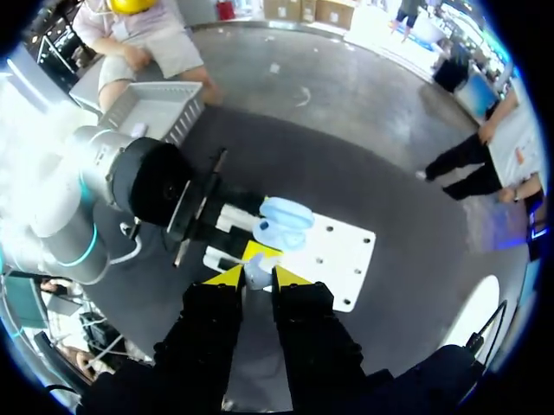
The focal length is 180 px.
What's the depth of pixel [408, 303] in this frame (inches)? 10.3
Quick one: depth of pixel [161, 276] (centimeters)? 31.2
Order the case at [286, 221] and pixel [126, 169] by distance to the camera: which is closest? pixel [126, 169]
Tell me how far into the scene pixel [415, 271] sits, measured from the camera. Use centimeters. 27.8
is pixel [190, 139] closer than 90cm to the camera yes
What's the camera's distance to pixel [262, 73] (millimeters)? 825
